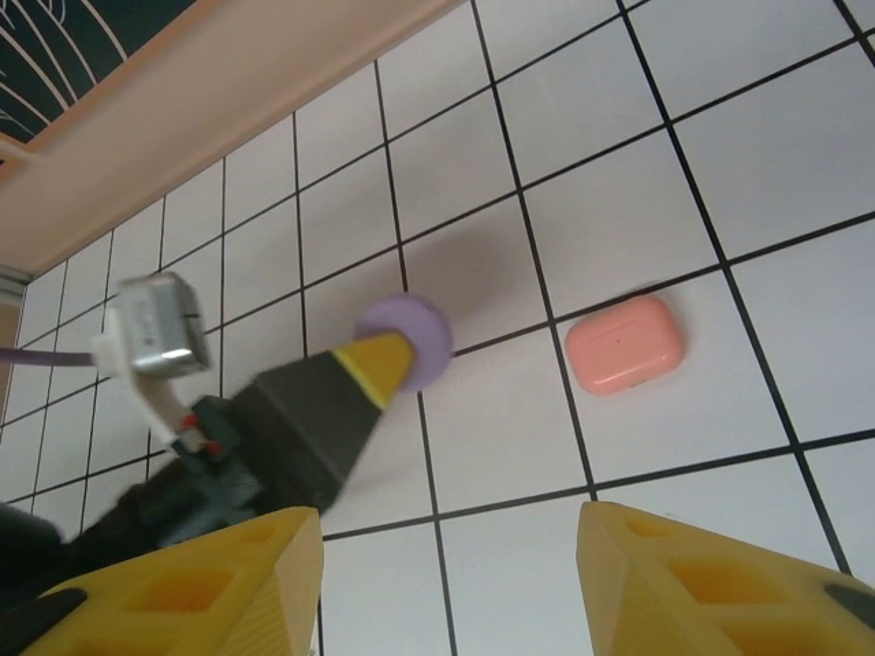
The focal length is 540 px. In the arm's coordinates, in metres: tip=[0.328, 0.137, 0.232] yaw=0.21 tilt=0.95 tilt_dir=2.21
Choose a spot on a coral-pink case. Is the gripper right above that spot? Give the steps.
Coral-pink case: at (625, 345)
Going straight down, the gripper lands at: (670, 536)
Error right in the picture ≈ -0.004 m
Error up in the picture ≈ 0.095 m
Picture right, in the arm's axes = (cos(yaw), sin(yaw)) = (cos(0.21), sin(0.21)) = (0.978, 0.208)
Picture up, in the arm's axes = (-sin(yaw), cos(yaw)) = (-0.208, 0.978)
Move = error right × picture right + error up × picture up = -0.004 × (0.978, 0.208) + 0.095 × (-0.208, 0.978) = (-0.024, 0.092) m
New position = tip + move = (0.328, 0.137) + (-0.024, 0.092) = (0.304, 0.229) m
Distance to move = √((-0.024)² + 0.092²) = 0.095 m
Lined up (within 0.02 m)? 0.095 ≥ 0.02, so no
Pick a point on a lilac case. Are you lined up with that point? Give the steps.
Lilac case: at (417, 328)
Going straight down, the gripper lands at: (670, 536)
Error right in the picture ≈ -0.086 m
Error up in the picture ≈ 0.097 m
Picture right, in the arm's axes = (cos(yaw), sin(yaw)) = (cos(0.21), sin(0.21)) = (0.978, 0.208)
Picture up, in the arm's axes = (-sin(yaw), cos(yaw)) = (-0.208, 0.978)
Move = error right × picture right + error up × picture up = -0.086 × (0.978, 0.208) + 0.097 × (-0.208, 0.978) = (-0.104, 0.077) m
New position = tip + move = (0.328, 0.137) + (-0.104, 0.077) = (0.224, 0.214) m
Distance to move = √((-0.104)² + 0.077²) = 0.129 m
Lined up (within 0.02 m)? 0.129 ≥ 0.02, so no
